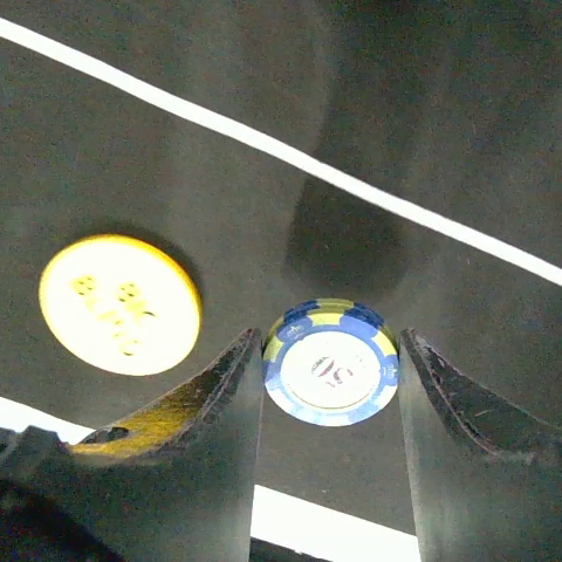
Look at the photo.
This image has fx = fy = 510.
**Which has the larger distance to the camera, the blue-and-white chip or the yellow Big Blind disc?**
The yellow Big Blind disc.

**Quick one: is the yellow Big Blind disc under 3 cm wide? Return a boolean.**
False

